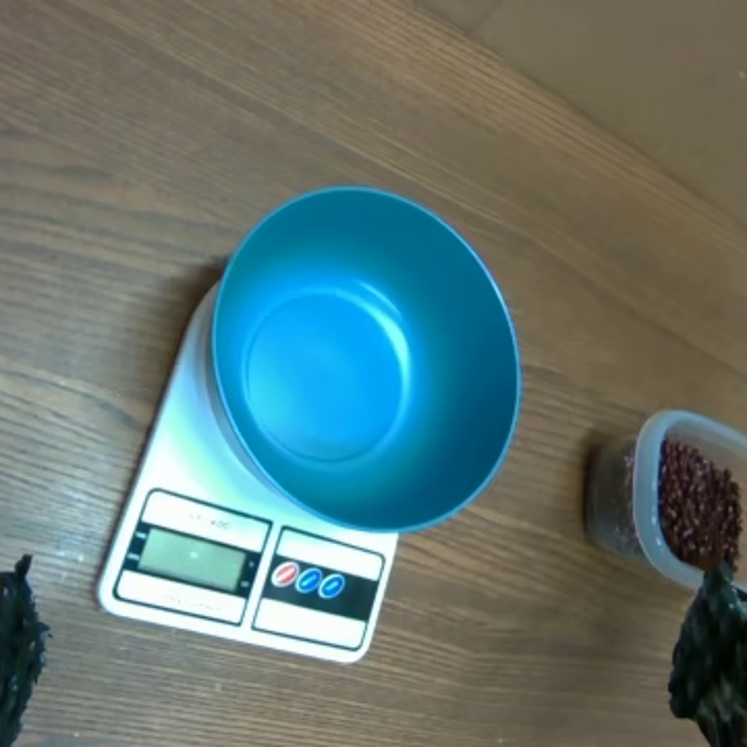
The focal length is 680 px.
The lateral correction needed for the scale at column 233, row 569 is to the left.
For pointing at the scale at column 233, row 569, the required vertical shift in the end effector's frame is down.
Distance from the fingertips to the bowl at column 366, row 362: 29.6 cm.
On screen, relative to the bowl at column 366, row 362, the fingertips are lower.
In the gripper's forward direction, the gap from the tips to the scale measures 19.7 cm.
